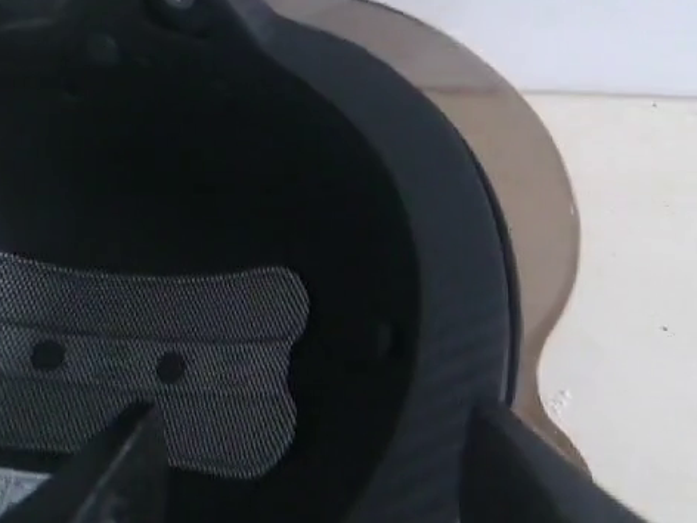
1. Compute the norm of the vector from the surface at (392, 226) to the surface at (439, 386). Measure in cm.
4.9 centimeters.
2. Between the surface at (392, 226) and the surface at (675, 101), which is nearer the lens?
The surface at (392, 226).
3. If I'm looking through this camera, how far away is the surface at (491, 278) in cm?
19.0 centimeters.
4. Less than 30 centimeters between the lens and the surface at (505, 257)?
Yep.
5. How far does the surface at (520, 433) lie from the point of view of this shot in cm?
10.6 centimeters.
